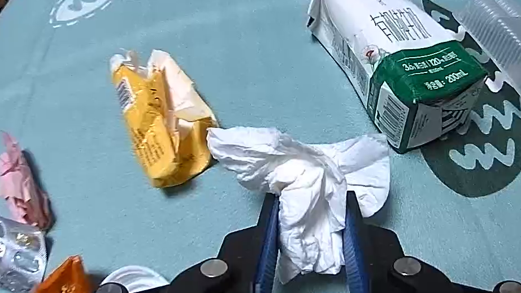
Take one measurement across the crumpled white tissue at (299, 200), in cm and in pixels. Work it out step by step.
Physical span ≈ 4.6 cm
Endpoints: (299, 141), (299, 275)
Span in the image = 275 - 141 = 134 px
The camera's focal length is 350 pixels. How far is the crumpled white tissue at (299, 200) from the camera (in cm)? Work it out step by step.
Distance from the camera = focal length * physical span / span in the image = 350 * 4.6 / 134 = 12.0 cm
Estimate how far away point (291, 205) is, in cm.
11.1
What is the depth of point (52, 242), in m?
0.130
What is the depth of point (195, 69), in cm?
20.0
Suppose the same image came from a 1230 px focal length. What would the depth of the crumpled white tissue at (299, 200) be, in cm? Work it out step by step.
Distance from the camera = focal length * physical span / span in the image = 1230 * 4.6 / 134 = 42.2 cm
